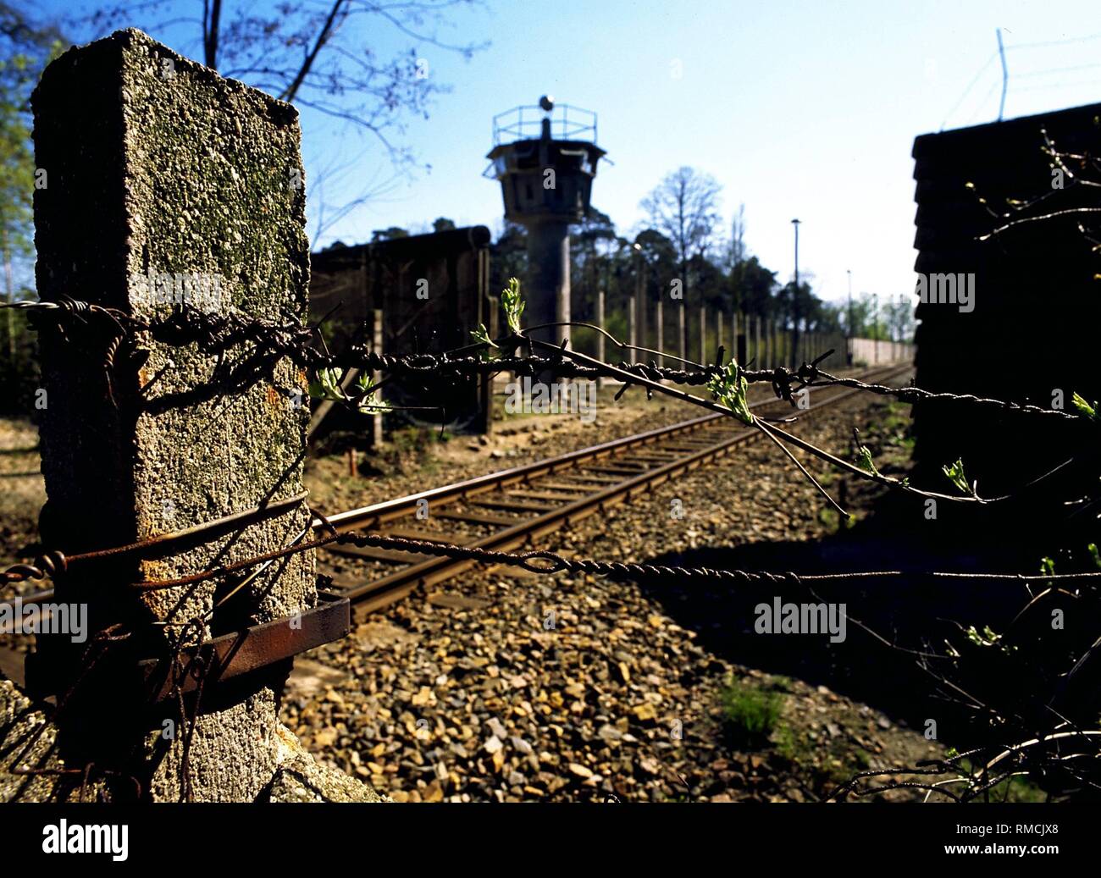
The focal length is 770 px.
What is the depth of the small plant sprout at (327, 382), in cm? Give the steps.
Edges: (309, 392), (344, 392)
Actual size ≈ 6.4 cm
Size in the image = 344 - 309 = 35 px
Depth = focal length * actual size / size in the image = 770 * 6.4 / 35 = 140.8 cm
